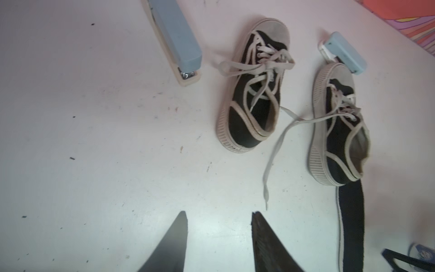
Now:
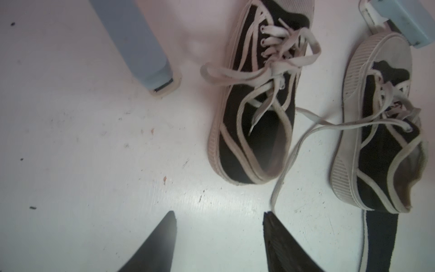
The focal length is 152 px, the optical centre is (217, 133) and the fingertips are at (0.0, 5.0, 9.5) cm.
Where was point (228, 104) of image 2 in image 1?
[237, 87]
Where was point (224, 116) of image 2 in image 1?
[233, 96]
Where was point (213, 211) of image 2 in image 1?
[218, 182]
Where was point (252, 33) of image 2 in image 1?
[252, 49]
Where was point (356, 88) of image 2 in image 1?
[320, 96]
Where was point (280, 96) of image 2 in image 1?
[270, 85]
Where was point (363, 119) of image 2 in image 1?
[326, 114]
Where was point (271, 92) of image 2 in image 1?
[265, 82]
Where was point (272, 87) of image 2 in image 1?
[265, 78]
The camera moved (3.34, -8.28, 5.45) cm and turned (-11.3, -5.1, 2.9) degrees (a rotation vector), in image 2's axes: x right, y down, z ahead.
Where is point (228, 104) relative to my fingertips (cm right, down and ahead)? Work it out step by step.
Same point in image 1: (237, 87)
Lens distortion: small
With the camera's turn undone = (237, 87) rotated by (11.3, 5.1, -2.9) degrees = (250, 49)
Parallax in y = 49 - 104 = -55 px
Pixels from centre = 49 - 133 = -84 px
Depth = (focal length · move down - pixels from centre · move ahead) / parallax = (152 · (-8.28) - (-84) · 5.45) / (-55) = (-1258.56 - (-457.8)) / (-55) = -800.76 / (-55) = 14.6 cm
Right of the camera = (x - centre x) · depth / focal length = (228 - 217) · 14.6 / 152 = 1.1 cm
Down from the camera = (y - centre y) · depth / focal length = (104 - 133) · 14.6 / 152 = -2.8 cm
Offset = (right, down, depth) - fingertips = (1.1, -2.8, 14.6) - (0.0, 5.0, 9.5) = (1.1, -7.8, 5.1) cm
If I closed now, would that point be between the fingertips? no
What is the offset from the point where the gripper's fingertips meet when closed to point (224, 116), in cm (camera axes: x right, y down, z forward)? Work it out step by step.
Same point in image 1: (233, 96)
Lens distortion: small
With the camera's turn undone = (233, 96) rotated by (11.3, 5.1, -2.9) degrees = (246, 60)
Parallax in y = 60 - 116 = -56 px
Pixels from centre = 60 - 133 = -73 px
Depth = (focal length · move down - pixels from centre · move ahead) / parallax = (152 · (-8.28) - (-73) · 5.45) / (-56) = (-1258.56 - (-397.85)) / (-56) = -860.71 / (-56) = 15.4 cm
Right of the camera = (x - centre x) · depth / focal length = (224 - 217) · 15.4 / 152 = 0.7 cm
Down from the camera = (y - centre y) · depth / focal length = (116 - 133) · 15.4 / 152 = -1.7 cm
Offset = (right, down, depth) - fingertips = (0.7, -1.7, 15.4) - (0.0, 5.0, 9.5) = (0.7, -6.7, 5.9) cm
If I closed now, would that point be between the fingertips? no
